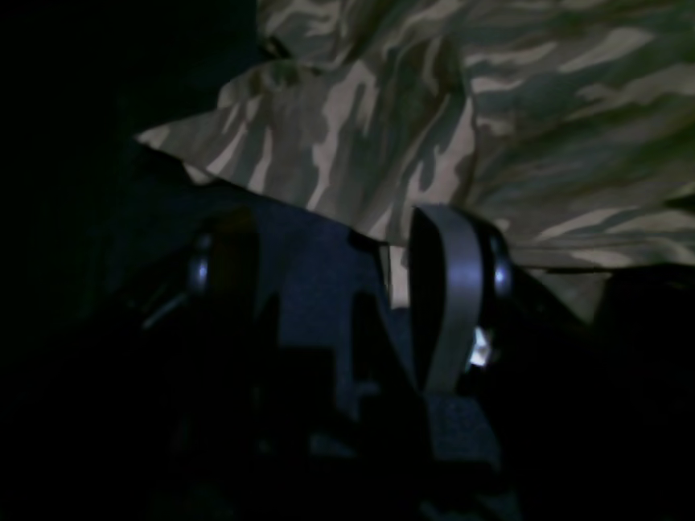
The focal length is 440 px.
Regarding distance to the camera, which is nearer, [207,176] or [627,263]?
[627,263]

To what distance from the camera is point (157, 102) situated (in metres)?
0.336

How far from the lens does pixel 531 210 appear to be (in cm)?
22.3

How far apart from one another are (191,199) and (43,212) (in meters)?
0.117

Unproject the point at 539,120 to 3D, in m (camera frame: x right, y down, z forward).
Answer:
(0.107, -0.078, 0.245)

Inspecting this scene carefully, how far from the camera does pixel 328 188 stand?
26.6 centimetres

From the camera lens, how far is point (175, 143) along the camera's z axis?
29.9 centimetres

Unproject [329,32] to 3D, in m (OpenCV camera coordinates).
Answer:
(-0.013, -0.163, 0.314)

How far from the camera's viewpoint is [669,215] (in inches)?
8.23

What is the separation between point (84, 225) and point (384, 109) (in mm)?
217

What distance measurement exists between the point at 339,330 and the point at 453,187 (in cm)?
9.9

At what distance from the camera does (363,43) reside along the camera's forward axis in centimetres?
30.0

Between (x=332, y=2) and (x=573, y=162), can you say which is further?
(x=332, y=2)

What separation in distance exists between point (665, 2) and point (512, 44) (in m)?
0.094

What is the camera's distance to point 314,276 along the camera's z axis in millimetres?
246

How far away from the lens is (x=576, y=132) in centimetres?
23.6
